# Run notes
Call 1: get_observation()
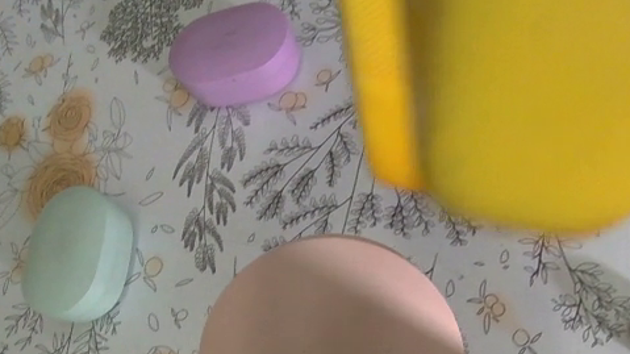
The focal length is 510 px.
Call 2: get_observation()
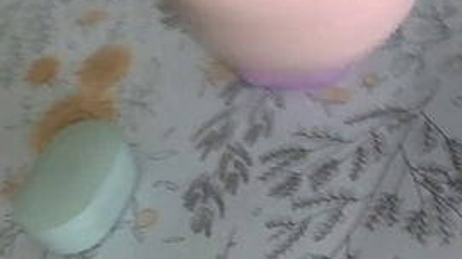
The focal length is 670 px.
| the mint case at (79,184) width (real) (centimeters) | 4.5 |
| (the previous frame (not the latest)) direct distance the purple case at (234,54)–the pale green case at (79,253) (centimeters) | 10.9 |
